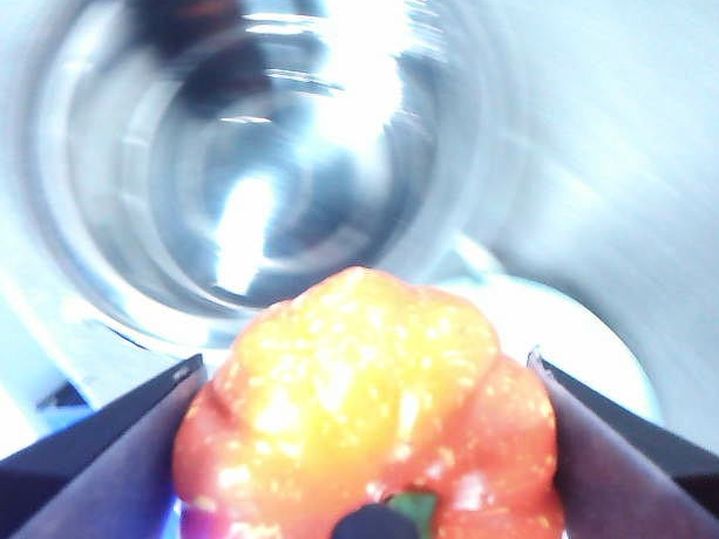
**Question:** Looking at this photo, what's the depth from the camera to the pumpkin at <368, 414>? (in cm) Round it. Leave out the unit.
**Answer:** 9

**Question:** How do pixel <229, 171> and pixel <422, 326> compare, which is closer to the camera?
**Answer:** pixel <422, 326>

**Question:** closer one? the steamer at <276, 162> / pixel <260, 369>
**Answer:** pixel <260, 369>

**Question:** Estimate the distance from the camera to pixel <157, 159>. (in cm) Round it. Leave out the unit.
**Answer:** 34

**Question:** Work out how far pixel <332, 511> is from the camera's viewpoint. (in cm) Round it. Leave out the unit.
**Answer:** 9

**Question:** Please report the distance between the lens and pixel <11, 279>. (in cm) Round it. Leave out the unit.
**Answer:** 38

